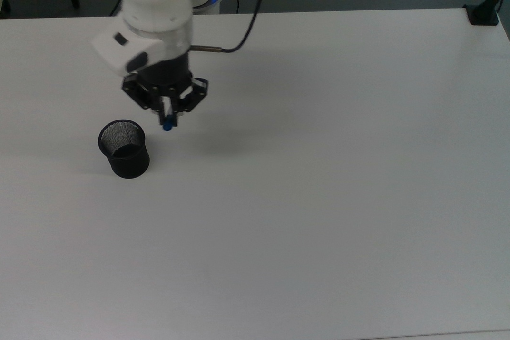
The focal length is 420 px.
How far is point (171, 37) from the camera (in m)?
0.524
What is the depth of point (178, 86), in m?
0.638
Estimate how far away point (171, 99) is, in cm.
65.6
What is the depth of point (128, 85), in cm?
64.5
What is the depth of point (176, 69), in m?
0.585
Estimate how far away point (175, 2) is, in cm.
48.9
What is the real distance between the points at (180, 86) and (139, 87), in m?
0.069
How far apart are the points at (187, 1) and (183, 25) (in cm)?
2.7
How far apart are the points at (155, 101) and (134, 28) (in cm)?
16.2
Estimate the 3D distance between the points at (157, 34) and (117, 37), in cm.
5.3
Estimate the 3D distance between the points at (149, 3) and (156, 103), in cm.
20.7
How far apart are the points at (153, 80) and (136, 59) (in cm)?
7.0
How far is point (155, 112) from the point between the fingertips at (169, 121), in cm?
3.6
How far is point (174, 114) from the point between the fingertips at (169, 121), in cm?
3.9
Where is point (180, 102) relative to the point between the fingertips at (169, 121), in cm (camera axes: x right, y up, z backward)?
2.4, 2.6, 4.3
